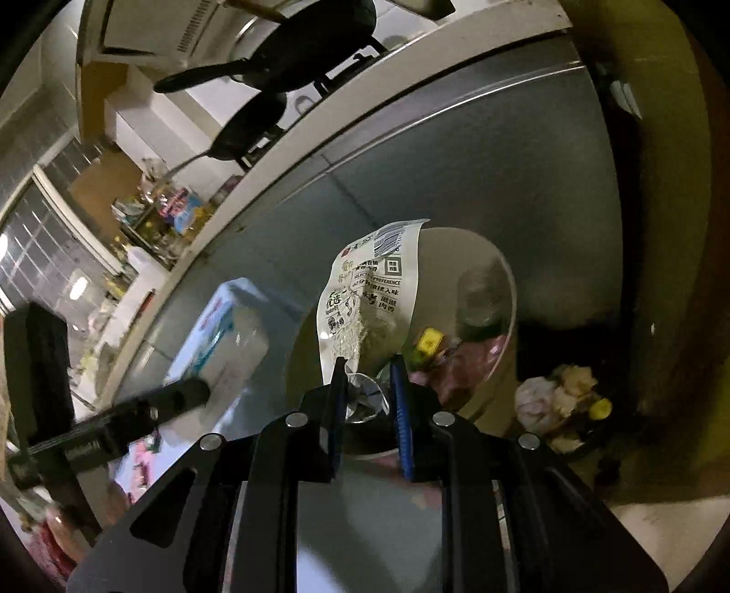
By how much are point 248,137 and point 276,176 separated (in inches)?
14.20

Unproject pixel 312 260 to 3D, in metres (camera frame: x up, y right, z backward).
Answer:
(0.083, -0.122, -0.603)

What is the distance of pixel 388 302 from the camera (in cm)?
12.8

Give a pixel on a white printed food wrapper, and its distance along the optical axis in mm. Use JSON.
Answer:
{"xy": [369, 292], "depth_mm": 131}

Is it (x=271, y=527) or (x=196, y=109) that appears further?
(x=196, y=109)

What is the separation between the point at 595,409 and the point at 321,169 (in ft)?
1.941

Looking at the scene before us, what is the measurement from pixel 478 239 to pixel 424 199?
0.171 meters

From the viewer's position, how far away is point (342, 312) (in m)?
0.134

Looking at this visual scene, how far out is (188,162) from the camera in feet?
1.830

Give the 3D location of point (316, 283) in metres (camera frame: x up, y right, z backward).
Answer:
(0.038, -0.125, -0.680)

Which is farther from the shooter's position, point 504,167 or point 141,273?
point 141,273

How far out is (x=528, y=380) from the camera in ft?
1.576

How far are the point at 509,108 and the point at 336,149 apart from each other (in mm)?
228

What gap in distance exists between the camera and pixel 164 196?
93.1 centimetres

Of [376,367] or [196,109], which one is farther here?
[196,109]

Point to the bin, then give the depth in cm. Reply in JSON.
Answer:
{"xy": [502, 273], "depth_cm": 17.9}

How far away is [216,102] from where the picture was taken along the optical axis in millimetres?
870

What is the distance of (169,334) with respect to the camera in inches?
31.17

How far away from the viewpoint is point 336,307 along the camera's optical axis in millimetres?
139
